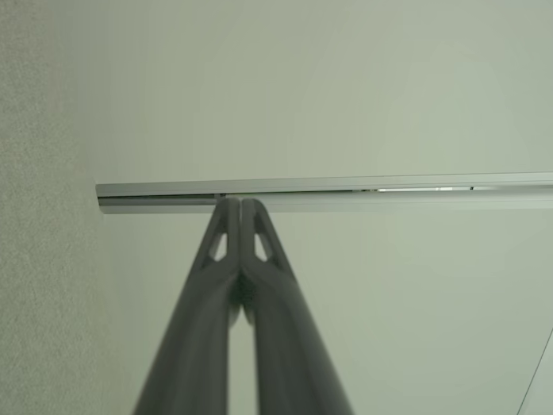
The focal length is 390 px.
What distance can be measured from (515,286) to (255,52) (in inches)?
26.50

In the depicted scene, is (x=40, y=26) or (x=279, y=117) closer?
(x=40, y=26)

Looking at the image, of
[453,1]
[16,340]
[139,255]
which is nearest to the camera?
[16,340]

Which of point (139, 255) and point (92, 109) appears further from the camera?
point (139, 255)

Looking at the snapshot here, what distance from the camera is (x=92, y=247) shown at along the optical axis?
368mm

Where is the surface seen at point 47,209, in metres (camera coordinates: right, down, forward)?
(-0.175, 0.001, 0.282)

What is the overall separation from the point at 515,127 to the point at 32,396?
75.7 centimetres

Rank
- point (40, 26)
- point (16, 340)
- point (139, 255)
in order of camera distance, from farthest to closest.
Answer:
point (139, 255)
point (40, 26)
point (16, 340)

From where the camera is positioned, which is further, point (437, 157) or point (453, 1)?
point (437, 157)

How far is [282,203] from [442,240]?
30.7 centimetres

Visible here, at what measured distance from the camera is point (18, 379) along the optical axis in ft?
0.798

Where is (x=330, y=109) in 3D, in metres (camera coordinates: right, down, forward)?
(0.094, -0.173, 0.671)

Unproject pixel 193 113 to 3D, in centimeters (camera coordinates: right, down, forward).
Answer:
(-14.3, -16.5, 65.5)

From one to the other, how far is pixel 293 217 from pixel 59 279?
0.477 meters

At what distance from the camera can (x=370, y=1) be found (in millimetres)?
595

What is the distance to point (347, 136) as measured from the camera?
2.283ft

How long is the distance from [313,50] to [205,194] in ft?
1.061

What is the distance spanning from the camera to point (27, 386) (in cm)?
25.2

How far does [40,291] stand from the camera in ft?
0.886

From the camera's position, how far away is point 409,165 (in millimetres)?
726

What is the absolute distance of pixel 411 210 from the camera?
0.717 m

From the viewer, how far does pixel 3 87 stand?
0.755 ft

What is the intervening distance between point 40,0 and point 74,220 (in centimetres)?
18.2
